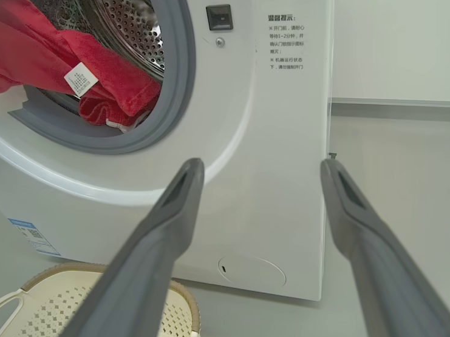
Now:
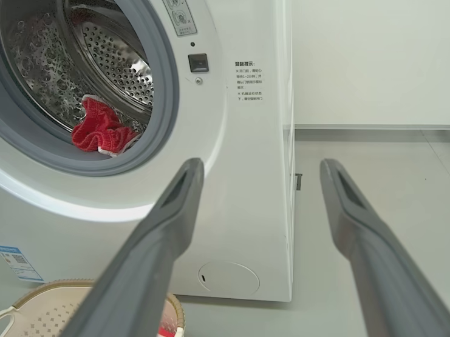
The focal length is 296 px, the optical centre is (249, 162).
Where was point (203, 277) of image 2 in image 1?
[223, 268]
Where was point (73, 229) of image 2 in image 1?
[84, 209]
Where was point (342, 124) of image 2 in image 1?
[386, 99]
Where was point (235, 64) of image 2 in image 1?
[269, 19]
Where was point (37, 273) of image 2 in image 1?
[53, 248]
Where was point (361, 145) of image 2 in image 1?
[404, 123]
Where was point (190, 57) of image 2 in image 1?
[209, 9]
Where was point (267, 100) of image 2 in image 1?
[309, 69]
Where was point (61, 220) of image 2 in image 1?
[71, 199]
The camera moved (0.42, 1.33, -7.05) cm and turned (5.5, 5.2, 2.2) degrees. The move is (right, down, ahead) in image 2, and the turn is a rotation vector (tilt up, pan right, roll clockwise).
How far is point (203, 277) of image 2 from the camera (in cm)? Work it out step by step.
In image 1: (223, 268)
Lens distortion: small
Corrected for the turn = (223, 268) rotated by (-5.5, -5.2, -2.2) degrees = (199, 304)
Disparity in y = 304 - 277 = 27 px
Pixels from centre = 304 - 162 = 142 px
Depth = (focal length · move down - pixels from centre · move ahead) / disparity = (296 · 1.33 - 142 · (-7.05)) / 27 = (393.68 - (-1001.1)) / 27 = 1394.78 / 27 = 51.7 cm
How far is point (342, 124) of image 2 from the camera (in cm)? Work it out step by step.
In image 1: (386, 99)
Lens distortion: small
Corrected for the turn = (386, 99) rotated by (-5.5, -5.2, -2.2) degrees = (351, 125)
Disparity in x = 351 - 342 = 9 px, too small to triangulate
Depth ≈ 97.1 cm
